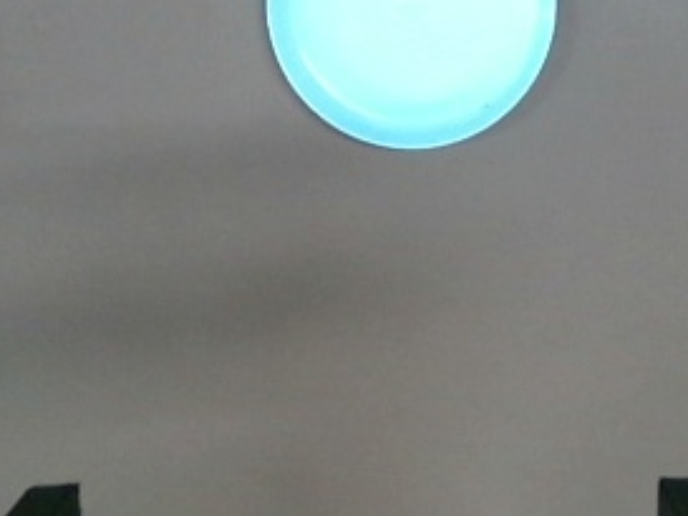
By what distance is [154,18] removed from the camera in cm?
63.6

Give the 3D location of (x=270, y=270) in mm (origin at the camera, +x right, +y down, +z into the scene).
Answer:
(-49, 7, 679)

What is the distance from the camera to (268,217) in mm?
668

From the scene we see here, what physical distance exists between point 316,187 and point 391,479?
0.716 feet

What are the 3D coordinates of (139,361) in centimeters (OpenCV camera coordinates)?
(-14.0, 7.0, 70.4)

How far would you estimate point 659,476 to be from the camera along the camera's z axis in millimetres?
700

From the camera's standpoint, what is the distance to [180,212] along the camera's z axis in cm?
67.2

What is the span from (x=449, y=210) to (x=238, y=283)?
15.3 cm

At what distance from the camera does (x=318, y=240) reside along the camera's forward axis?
2.199ft

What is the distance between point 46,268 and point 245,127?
170 mm

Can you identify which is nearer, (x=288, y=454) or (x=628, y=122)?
(x=628, y=122)

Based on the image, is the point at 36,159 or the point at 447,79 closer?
the point at 447,79

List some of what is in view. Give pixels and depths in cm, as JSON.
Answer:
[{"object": "pale blue plate", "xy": [412, 3], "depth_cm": 61.5}]

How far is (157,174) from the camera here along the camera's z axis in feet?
2.185

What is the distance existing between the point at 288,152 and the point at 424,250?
0.113 meters

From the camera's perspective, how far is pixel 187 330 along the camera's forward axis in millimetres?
695

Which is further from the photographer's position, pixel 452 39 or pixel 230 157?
pixel 230 157

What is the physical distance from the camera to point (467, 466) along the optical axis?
70.8 cm
